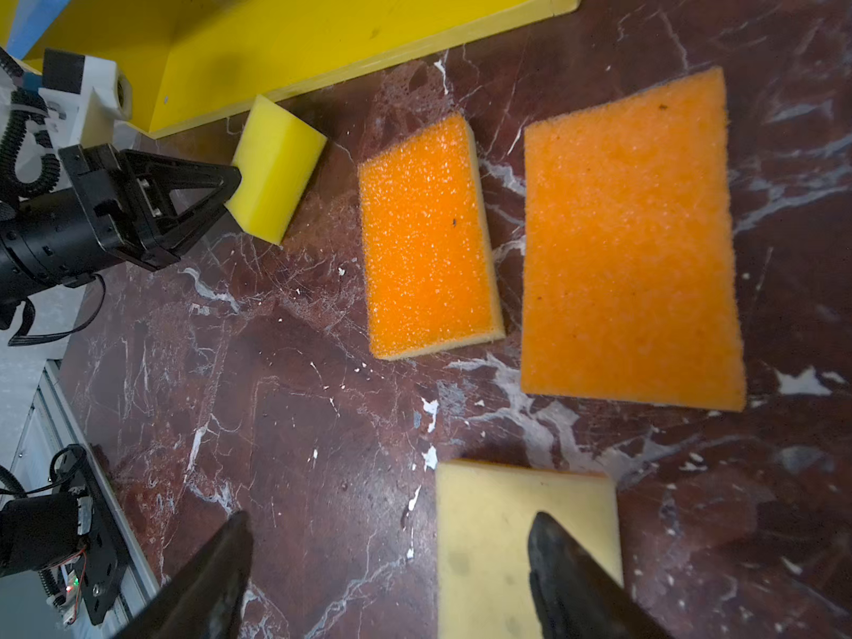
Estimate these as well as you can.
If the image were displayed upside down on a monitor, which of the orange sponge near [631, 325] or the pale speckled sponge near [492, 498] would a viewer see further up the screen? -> The pale speckled sponge
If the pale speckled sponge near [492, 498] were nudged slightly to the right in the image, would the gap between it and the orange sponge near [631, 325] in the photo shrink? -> Yes
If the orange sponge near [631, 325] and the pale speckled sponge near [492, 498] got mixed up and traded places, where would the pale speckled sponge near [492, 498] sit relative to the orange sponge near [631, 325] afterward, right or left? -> Right
